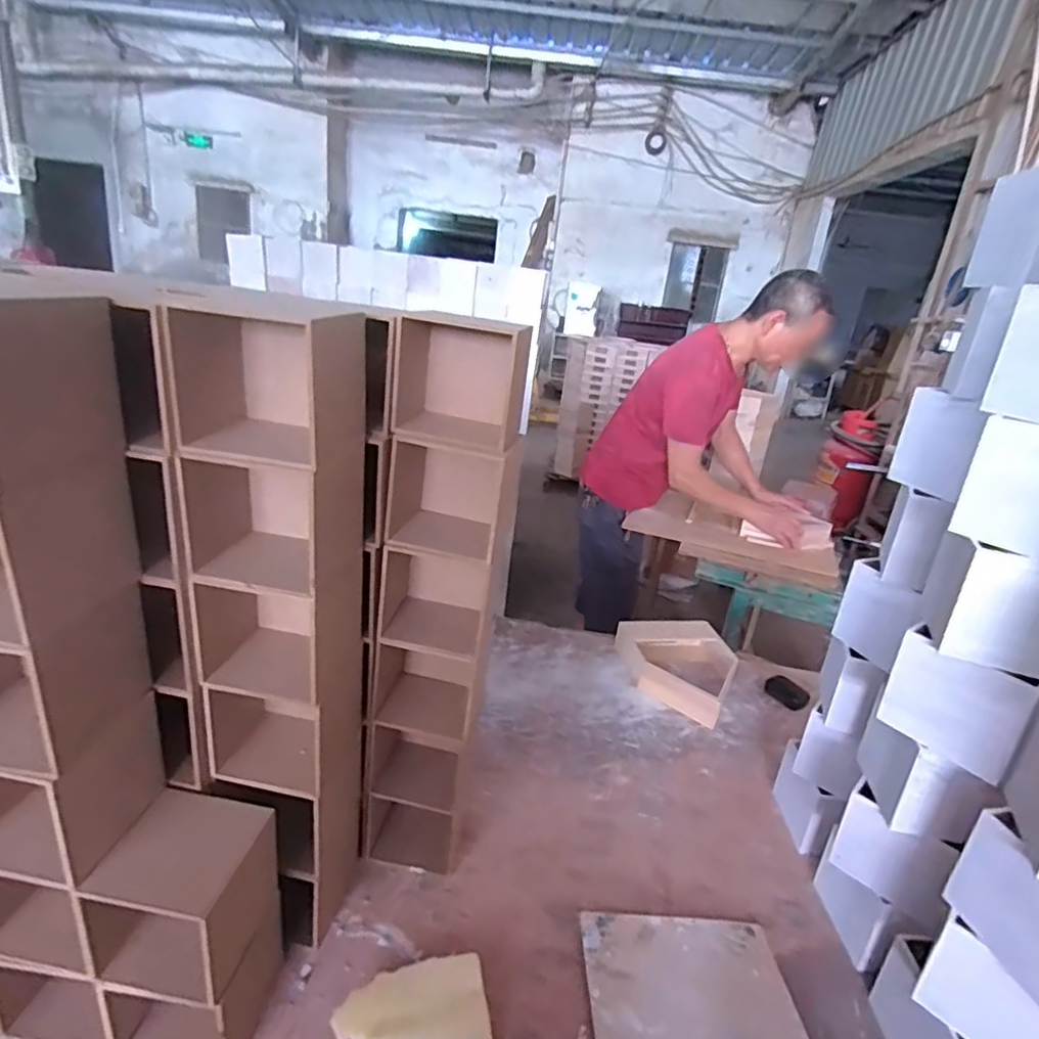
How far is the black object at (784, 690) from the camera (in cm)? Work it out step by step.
Endpoints: (766, 679), (805, 706)
Physical span ≈ 9.4 cm
Span in pixels = √((805 - 766)² + (706 - 679)²) = 47 px
Focal length ≈ 600 px
Distance = focal length · physical span / span in pixels = 600 · 9.4 / 47 = 120.0 cm
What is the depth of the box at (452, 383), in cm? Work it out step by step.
Endpoints: (392, 380), (526, 380)
Physical span ≈ 13.4 cm
Span in pixels = 526 - 392 = 134 px
Distance = focal length · physical span / span in pixels = 600 · 13.4 / 134 = 60.0 cm
